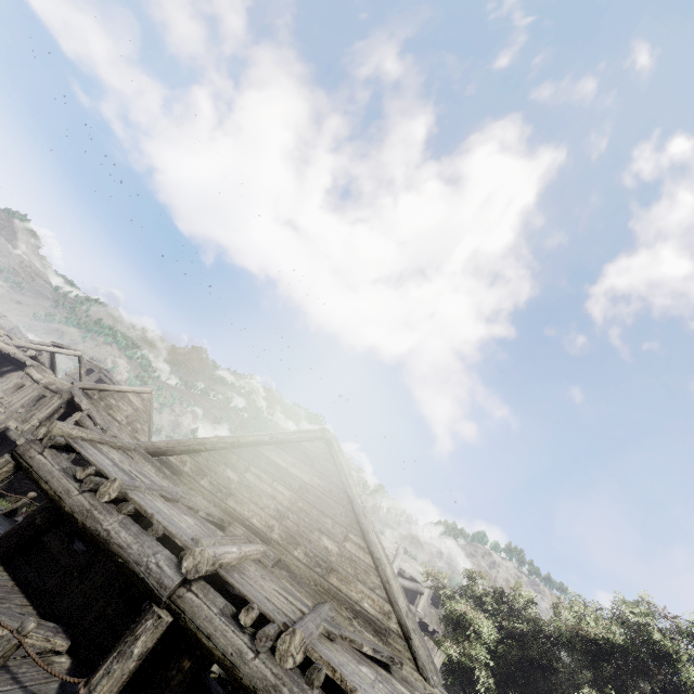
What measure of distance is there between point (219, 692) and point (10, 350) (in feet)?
78.5

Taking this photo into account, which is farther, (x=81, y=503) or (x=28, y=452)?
(x=28, y=452)

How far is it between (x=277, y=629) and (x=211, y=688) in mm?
2651

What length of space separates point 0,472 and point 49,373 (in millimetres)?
18999

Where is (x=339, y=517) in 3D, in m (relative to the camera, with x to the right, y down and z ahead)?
(-0.16, 3.94, 8.00)

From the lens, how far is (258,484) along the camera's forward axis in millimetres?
8625

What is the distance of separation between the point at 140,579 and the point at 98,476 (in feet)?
8.34

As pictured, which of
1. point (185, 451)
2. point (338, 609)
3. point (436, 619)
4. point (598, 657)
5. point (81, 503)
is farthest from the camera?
point (436, 619)

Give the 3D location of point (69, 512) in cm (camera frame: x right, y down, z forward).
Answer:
(-480, 286, 601)

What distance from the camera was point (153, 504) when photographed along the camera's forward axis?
6.47 meters

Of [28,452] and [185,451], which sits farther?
[185,451]

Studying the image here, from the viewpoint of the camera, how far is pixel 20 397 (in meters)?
20.2

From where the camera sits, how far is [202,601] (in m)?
5.19

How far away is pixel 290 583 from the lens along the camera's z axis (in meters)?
7.08

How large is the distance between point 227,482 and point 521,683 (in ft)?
49.9

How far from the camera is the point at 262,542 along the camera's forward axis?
7.65 metres

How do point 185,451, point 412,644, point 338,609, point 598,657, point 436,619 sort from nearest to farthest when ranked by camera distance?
point 412,644 < point 338,609 < point 185,451 < point 598,657 < point 436,619

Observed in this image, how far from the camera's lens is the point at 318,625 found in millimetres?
5605

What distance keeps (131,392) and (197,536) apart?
69.6 feet

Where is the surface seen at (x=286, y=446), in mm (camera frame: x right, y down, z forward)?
(-1593, 2627, 9188)

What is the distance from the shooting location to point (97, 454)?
7266 millimetres

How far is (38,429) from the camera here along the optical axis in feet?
23.1

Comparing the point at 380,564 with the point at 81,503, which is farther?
the point at 380,564
